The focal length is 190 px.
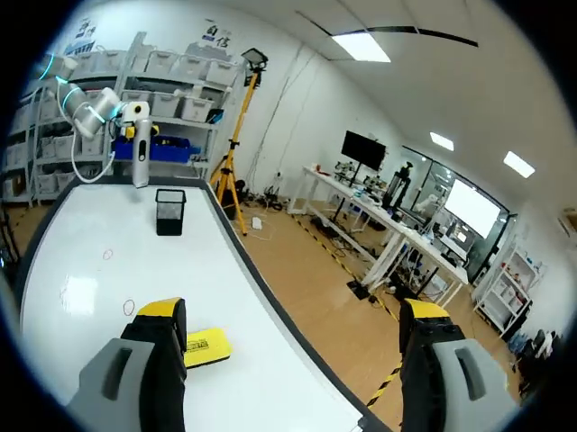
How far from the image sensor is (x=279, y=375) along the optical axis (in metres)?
0.225

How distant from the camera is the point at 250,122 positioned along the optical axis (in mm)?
2351

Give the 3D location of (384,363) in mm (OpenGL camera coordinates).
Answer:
(695, -1089, -1015)

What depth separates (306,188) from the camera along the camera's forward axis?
3.471 metres

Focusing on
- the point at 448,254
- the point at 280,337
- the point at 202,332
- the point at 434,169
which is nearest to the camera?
the point at 202,332

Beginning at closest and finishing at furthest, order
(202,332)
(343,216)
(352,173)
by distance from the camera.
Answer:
1. (202,332)
2. (352,173)
3. (343,216)

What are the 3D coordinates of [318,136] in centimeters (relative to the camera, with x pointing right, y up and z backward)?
(44.8, 147.6, -309.7)

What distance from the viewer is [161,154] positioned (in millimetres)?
1391

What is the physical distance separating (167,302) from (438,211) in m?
2.887

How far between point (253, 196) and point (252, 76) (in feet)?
5.607

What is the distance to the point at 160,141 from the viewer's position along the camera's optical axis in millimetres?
1411

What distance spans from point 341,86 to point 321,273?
124.95 inches

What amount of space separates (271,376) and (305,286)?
1416 millimetres

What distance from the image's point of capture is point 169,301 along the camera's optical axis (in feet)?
0.266

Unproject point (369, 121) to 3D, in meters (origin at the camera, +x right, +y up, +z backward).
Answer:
(1.685, 2.203, -3.567)

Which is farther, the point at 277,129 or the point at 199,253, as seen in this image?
the point at 277,129

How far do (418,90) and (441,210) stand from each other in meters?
1.942

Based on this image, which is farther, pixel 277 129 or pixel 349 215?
pixel 349 215

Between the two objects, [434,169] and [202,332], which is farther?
[434,169]

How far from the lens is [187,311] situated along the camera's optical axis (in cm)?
26.7

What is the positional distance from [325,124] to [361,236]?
82.32 inches

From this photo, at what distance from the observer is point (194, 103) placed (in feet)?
4.334

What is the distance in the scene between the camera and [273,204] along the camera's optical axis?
9.299 ft
